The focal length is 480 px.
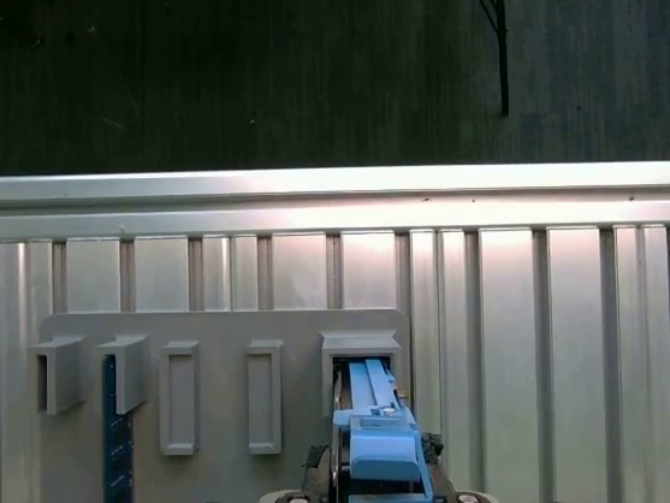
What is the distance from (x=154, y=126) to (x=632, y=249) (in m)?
1.06

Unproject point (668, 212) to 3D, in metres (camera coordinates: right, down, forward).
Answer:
(0.195, -0.023, 0.273)

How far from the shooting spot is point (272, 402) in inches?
10.02

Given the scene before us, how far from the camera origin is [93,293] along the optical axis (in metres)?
0.27

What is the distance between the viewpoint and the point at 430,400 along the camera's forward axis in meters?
0.27

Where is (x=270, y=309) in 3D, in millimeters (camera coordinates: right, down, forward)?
(-37, 33, 271)

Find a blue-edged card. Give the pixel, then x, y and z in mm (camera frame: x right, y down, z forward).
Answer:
(111, 450), at (-114, 102, 241)

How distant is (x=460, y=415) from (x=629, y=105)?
110.7cm

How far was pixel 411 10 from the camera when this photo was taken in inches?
43.34

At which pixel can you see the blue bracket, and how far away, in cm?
[380,443], 11.8 cm

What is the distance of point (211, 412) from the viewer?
261 mm

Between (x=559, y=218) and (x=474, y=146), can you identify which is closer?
(x=559, y=218)

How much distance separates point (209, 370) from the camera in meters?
0.26

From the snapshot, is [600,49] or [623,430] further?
[600,49]

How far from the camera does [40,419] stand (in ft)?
0.87

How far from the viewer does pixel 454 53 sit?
109.5 cm

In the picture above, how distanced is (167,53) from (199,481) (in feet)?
3.52

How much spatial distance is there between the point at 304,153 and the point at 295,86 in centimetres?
15.7

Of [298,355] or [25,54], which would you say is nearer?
[298,355]
